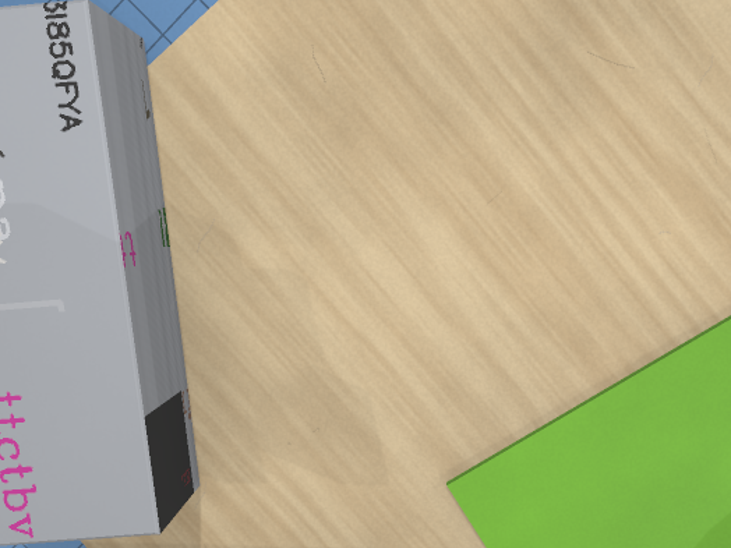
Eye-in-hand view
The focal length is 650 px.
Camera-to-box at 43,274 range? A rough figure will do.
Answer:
I'd estimate 5 inches.
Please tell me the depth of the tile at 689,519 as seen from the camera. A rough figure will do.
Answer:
Its depth is about 6 inches.
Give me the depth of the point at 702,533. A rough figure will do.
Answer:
Depth: 6 inches.
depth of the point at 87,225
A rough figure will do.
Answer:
The point at 87,225 sits about 5 inches away.
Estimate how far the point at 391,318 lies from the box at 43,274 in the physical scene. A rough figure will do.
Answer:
About 3 inches apart.
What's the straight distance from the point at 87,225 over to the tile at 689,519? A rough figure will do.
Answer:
roughly 6 inches
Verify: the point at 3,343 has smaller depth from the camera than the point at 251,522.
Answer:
yes
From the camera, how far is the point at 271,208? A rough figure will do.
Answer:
Approximately 6 inches.
